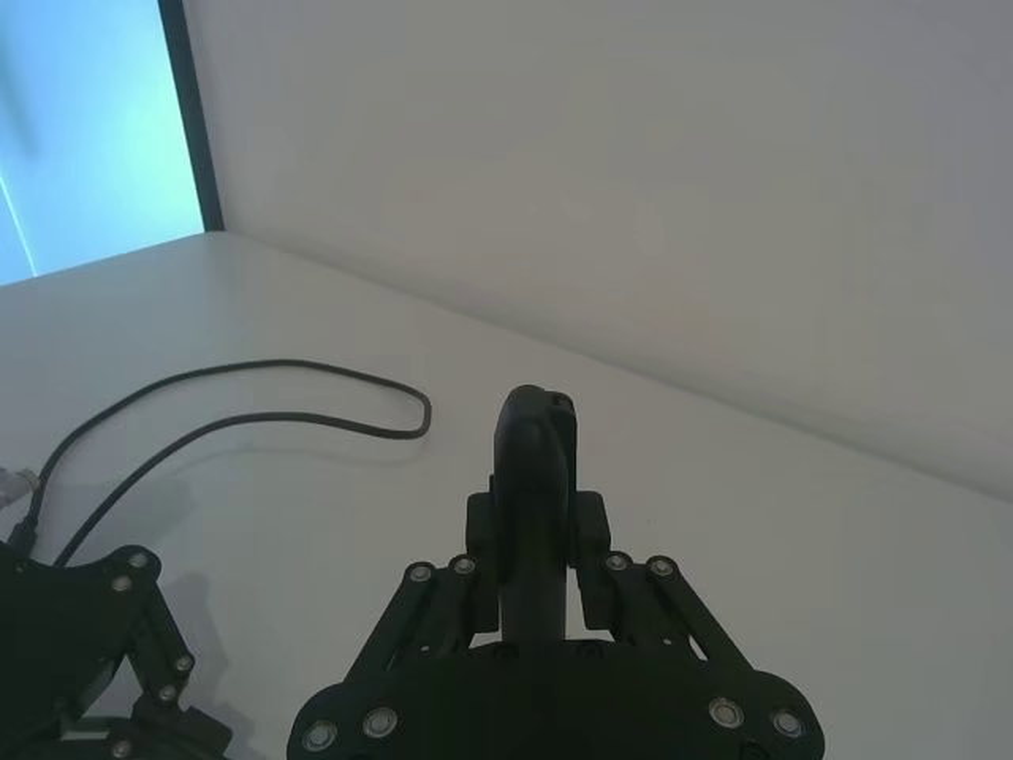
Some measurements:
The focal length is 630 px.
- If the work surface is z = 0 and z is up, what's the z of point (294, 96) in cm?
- 16.4 centimeters
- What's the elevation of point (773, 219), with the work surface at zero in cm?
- 13.6 centimeters
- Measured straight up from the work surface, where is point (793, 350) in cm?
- 5.1 centimeters
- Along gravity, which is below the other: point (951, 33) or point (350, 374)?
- point (350, 374)
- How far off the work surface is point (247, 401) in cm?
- 0.0 centimeters
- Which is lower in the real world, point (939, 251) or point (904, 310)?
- point (904, 310)
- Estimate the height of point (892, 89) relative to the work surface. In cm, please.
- 21.9 centimeters
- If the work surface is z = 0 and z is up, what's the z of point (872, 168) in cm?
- 17.7 centimeters
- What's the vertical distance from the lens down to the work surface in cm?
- 25.3 centimeters
